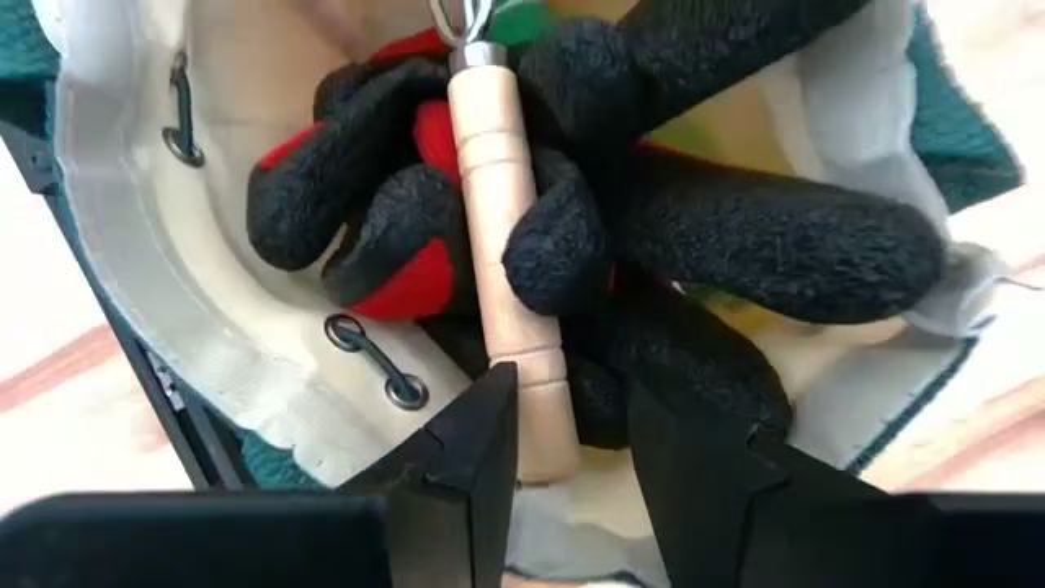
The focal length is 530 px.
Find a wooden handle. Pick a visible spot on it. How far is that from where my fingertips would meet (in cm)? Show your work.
Where the fingertips would meet: pixel (575, 391), depth ≈ 11.0 cm
Wooden handle: pixel (524, 342), depth ≈ 10.7 cm
Forward = object depth − fingertip depth = 10.7 − 11.0 = -0.3 cm
Right of the fingertips ≈ -1.0 cm
Down from the fingertips ≈ -1.0 cm
Total distance = √(forward² + right² + down²) = √((-0.3)² + (-1.0)² + (-1.0)²) = 1.4 cm
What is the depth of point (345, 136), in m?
0.114
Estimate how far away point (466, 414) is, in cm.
8.0
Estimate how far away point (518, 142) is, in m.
0.110
